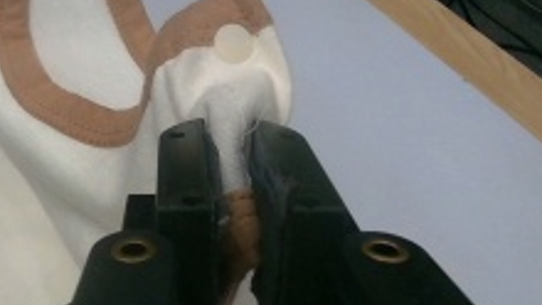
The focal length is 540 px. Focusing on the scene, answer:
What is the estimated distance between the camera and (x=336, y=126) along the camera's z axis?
0.338 metres

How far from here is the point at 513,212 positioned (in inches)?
13.10

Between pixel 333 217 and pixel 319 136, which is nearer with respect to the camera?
pixel 333 217

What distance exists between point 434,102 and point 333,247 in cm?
32.0

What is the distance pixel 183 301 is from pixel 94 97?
0.095 metres

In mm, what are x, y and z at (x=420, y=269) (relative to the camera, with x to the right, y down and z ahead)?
(18, 15, 72)

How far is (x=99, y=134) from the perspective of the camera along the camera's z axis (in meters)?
0.145

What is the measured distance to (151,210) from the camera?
3.46 inches

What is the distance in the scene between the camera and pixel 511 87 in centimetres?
45.6

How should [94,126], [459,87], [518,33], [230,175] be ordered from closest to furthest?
[230,175] < [94,126] < [459,87] < [518,33]

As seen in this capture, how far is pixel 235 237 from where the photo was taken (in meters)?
0.088

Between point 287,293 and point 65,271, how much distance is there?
0.179 m

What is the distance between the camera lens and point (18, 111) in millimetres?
150

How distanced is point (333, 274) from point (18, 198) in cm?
21.4

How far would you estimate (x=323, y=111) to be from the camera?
0.344m

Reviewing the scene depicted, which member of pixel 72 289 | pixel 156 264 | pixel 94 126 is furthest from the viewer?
pixel 72 289

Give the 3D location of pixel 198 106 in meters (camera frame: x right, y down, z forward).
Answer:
(-0.015, -0.010, 0.111)

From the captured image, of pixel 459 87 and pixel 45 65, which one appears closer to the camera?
pixel 45 65

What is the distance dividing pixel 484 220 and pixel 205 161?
26.7 cm

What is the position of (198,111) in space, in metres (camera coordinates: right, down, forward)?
(-0.015, -0.009, 0.111)

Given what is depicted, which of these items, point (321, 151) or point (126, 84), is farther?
point (321, 151)

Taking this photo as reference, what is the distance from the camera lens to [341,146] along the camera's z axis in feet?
1.080

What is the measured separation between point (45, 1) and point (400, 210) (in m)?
0.220
